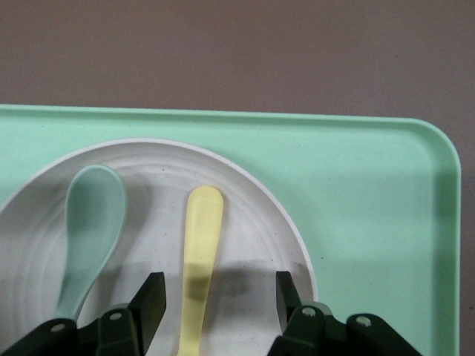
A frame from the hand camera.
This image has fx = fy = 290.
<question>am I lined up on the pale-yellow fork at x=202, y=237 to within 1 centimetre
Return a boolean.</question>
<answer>False</answer>
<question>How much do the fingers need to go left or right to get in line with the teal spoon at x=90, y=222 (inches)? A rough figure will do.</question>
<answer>Left by 3 inches.</answer>
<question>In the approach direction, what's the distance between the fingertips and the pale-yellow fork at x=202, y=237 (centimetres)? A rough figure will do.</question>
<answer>Approximately 2 centimetres.</answer>
